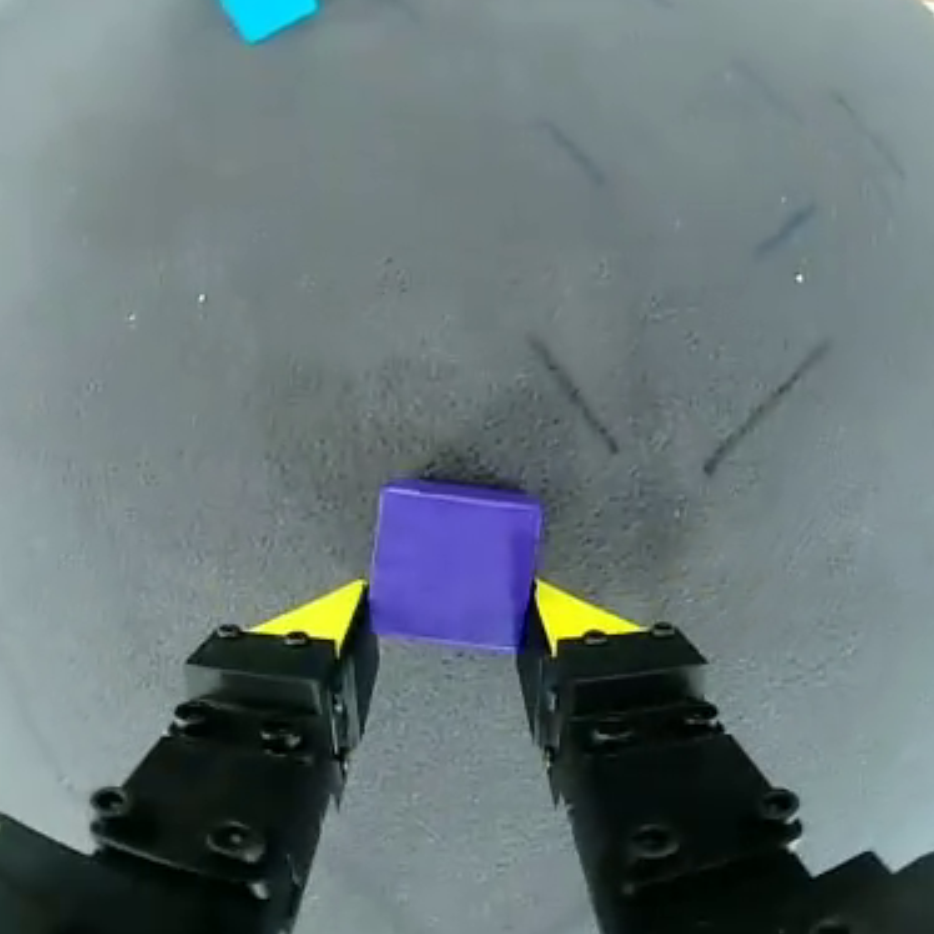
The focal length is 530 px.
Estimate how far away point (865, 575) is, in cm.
11.3
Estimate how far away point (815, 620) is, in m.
0.11
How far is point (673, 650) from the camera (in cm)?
6.7
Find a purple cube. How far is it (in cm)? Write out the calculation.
Position in the image: (455, 560)
Edges: (374, 553), (535, 575)
Span in the image = sqrt((535 - 374)^2 + (575 - 553)^2) = 162 px
Actual span: about 2.9 cm
Distance from the camera = focal length * actual span / span in the image = 530 * 2.9 / 162 = 9.5 cm
